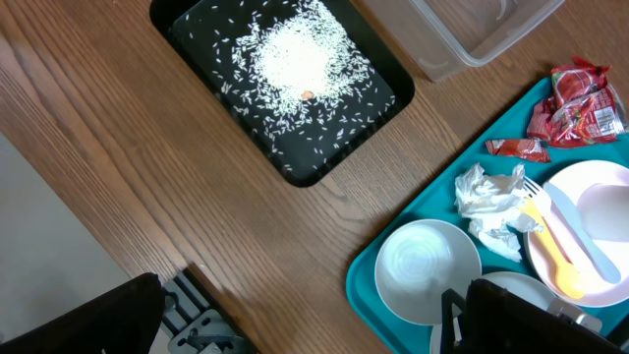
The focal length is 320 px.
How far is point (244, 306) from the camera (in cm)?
38.9
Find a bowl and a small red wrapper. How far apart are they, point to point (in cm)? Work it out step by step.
Bowl: at (428, 260), depth ≈ 39.9 cm
Small red wrapper: at (525, 148), depth ≈ 39.2 cm
Difference across the image ≈ 18.2 cm
Depth difference = 39.9 - 39.2 = 0.7 cm
Total distance = sqrt(difference across the image^2 + depth difference^2) = sqrt(18.2^2 + 0.7^2) = 18.2 cm
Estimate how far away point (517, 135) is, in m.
0.410
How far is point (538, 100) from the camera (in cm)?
41.0
